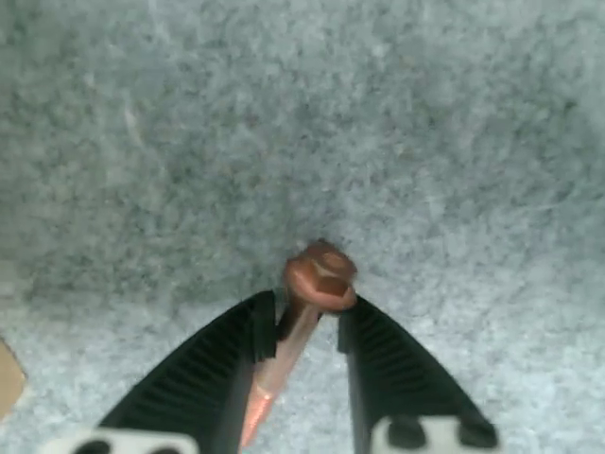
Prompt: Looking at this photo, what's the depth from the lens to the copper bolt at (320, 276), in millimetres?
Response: Roughly 108 mm.

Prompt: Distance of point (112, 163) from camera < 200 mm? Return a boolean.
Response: True

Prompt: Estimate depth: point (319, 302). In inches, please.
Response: Roughly 4.3 in.

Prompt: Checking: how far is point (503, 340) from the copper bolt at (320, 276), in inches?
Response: Roughly 2.6 in.

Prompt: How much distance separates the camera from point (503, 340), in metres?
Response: Roughly 0.132 m.

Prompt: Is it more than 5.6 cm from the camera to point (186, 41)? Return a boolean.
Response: True

